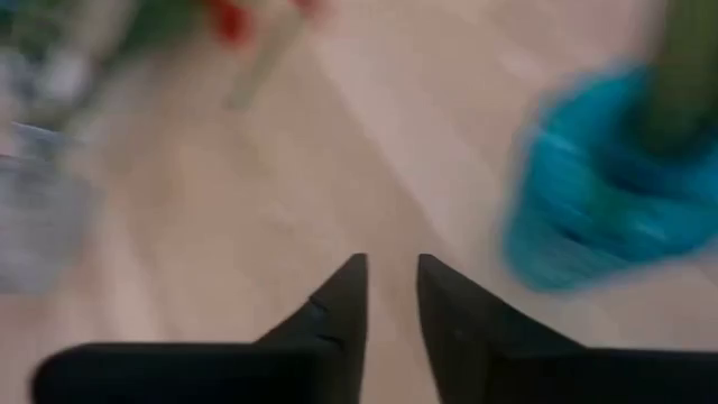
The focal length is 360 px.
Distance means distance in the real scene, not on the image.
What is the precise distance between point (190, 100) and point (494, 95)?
0.238 m

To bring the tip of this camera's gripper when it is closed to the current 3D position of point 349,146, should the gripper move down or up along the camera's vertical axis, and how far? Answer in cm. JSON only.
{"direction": "up", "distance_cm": 5.8}

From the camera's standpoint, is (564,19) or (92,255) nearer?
(564,19)

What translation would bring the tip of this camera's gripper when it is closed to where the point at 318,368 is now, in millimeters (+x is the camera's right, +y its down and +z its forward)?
(-15, -3, -74)

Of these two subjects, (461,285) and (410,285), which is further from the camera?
(410,285)

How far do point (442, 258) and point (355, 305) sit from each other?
0.481 ft

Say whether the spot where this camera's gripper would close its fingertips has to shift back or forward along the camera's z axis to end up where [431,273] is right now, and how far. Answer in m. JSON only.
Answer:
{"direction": "back", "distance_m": 0.019}

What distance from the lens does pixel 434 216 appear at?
0.217m

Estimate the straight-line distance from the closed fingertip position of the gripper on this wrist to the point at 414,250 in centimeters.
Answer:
10.8

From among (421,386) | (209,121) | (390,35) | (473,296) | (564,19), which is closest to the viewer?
(473,296)

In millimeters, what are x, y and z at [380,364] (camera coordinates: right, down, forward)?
(12, 90, 205)

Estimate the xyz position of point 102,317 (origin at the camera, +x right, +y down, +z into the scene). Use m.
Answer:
(-0.195, 0.085, 0.271)

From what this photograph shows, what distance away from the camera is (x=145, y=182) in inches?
11.49

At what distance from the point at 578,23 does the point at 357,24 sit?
146 millimetres

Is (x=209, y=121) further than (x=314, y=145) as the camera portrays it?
Yes

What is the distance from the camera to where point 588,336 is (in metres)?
0.179

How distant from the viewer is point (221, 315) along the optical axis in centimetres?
24.2

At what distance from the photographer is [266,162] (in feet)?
0.858

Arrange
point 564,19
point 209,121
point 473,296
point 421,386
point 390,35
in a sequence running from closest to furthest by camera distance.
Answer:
point 473,296
point 421,386
point 564,19
point 390,35
point 209,121

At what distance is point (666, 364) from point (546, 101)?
21.0cm

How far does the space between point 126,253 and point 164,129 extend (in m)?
0.104

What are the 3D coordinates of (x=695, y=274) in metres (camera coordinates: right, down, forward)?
(0.161, 0.034, 0.173)

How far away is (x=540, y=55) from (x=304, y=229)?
18.4cm

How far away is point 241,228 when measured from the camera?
25.4 cm

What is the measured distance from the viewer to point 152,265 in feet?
0.883

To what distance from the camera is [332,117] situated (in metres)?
0.254

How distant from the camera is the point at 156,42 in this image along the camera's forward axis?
0.329 metres
